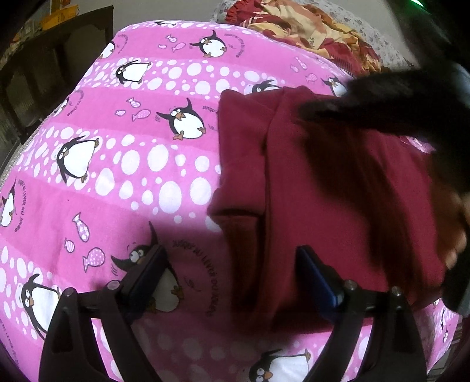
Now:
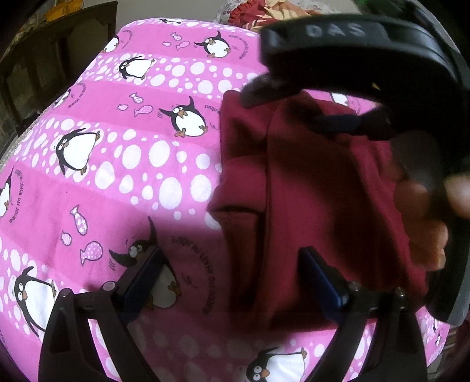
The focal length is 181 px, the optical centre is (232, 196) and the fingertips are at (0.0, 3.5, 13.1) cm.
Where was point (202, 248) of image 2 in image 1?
[204, 251]
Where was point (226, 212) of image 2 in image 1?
[226, 215]
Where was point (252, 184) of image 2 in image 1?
[251, 186]
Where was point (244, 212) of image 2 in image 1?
[244, 215]
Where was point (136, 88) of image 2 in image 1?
[133, 93]
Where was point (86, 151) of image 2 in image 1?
[86, 159]
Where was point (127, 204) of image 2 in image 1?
[127, 210]
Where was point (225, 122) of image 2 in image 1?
[224, 123]
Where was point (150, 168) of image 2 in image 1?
[149, 173]
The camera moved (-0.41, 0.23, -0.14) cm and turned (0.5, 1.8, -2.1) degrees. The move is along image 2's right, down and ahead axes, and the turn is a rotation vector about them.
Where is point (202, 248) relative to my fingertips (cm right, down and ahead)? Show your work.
In image 1: (204, 251)
Lens distortion: small
With the camera's turn undone = (204, 251) rotated by (-0.5, -1.8, 2.1) degrees = (196, 252)
Shift in x = 196 − 202 = -6 px, too small to triangulate
Depth by eye ≈ 11.6 cm
Right of the camera = (x − centre x) × depth ÷ focal length = (202 − 232) × 11.6 ÷ 181 = -1.9 cm
Down from the camera = (y − centre y) × depth ÷ focal length = (248 − 196) × 11.6 ÷ 181 = 3.3 cm
From the fingertips = (right, down, depth) − fingertips = (-1.9, 3.3, 11.6) − (0.0, 3.5, 13.1) = (-1.9, -0.2, -1.5) cm
Between the fingers? yes
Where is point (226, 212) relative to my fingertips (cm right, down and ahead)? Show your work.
In image 1: (226, 215)
Lens distortion: small
With the camera's turn undone = (226, 215) rotated by (-0.5, -1.8, 2.1) degrees = (220, 216)
Shift in x = 220 − 226 = -6 px, too small to triangulate
Depth by eye ≈ 12.2 cm
Right of the camera = (x − centre x) × depth ÷ focal length = (226 − 232) × 12.2 ÷ 181 = -0.4 cm
Down from the camera = (y − centre y) × depth ÷ focal length = (212 − 196) × 12.2 ÷ 181 = 1.1 cm
From the fingertips = (right, down, depth) − fingertips = (-0.4, 1.1, 12.2) − (0.0, 3.5, 13.1) = (-0.4, -2.4, -0.9) cm
Between the fingers? no
